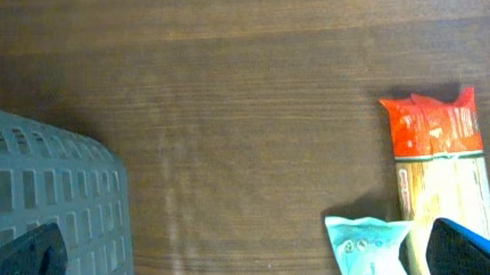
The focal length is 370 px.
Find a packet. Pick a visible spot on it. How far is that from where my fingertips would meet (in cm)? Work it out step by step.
Where the fingertips would meet: at (245, 241), depth ≈ 9.5 cm
Packet: at (435, 133), depth ≈ 35.1 cm
Forward = object depth - fingertip depth = 35.1 - 9.5 = 25.6 cm
Right of the fingertips ≈ 17.9 cm
Down from the fingertips ≈ -1.2 cm
Distance = sqrt(forward^2 + right^2 + down^2) = sqrt(25.6^2 + 17.9^2 + (-1.2)^2) = 31.3 cm
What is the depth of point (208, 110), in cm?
43.7
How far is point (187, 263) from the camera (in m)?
0.417
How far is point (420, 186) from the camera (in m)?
0.355
